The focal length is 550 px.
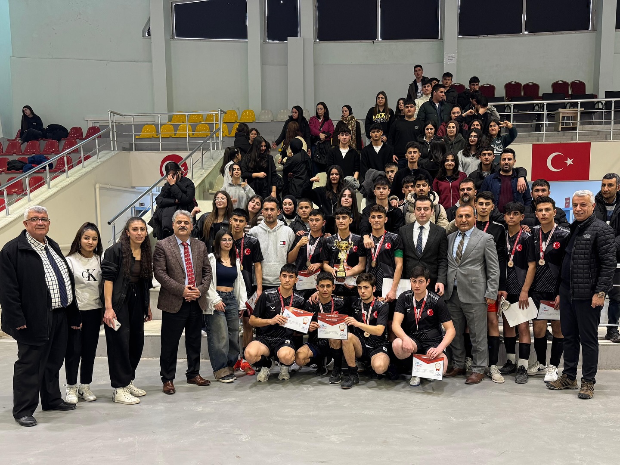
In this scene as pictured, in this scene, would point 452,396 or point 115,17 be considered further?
point 115,17

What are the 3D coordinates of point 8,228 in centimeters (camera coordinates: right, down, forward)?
(-458, -6, 831)

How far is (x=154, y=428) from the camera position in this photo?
403 cm

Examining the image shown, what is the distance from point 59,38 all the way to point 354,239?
12.0 metres

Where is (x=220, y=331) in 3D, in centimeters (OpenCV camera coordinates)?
(-83, 92, 510)

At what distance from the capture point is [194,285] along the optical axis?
4.90 m

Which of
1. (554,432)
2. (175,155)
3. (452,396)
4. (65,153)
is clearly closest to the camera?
(554,432)

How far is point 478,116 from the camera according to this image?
8375 mm

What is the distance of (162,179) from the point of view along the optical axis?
8.22 m

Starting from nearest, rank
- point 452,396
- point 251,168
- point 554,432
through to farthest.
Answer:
1. point 554,432
2. point 452,396
3. point 251,168

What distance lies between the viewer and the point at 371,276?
500cm

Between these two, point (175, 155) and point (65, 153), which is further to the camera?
point (175, 155)

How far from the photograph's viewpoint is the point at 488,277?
5008 millimetres

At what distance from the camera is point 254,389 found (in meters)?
4.92

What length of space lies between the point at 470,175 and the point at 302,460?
4.27 m

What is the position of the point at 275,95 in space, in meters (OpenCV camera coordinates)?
(-0.90, -3.59, 14.32)

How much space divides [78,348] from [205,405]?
3.83 feet

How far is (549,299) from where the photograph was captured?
16.5 ft

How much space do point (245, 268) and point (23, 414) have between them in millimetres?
2258

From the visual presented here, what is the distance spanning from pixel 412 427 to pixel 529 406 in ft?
3.60

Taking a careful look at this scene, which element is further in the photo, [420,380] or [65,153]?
[65,153]

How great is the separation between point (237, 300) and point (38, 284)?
1764 mm

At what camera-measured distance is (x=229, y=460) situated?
11.5 ft
